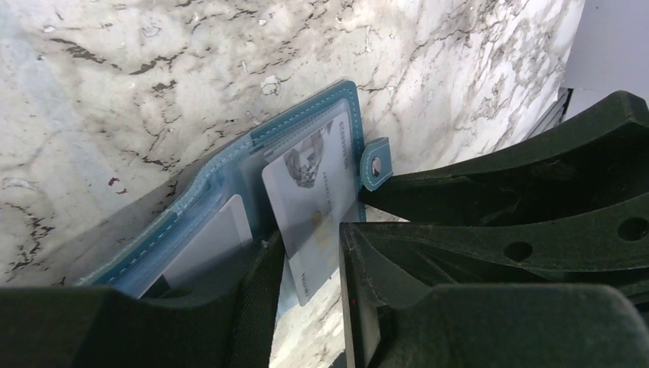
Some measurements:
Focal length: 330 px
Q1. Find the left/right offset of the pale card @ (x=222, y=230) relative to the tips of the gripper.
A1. 2.7 cm left

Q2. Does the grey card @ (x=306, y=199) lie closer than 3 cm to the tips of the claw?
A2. Yes

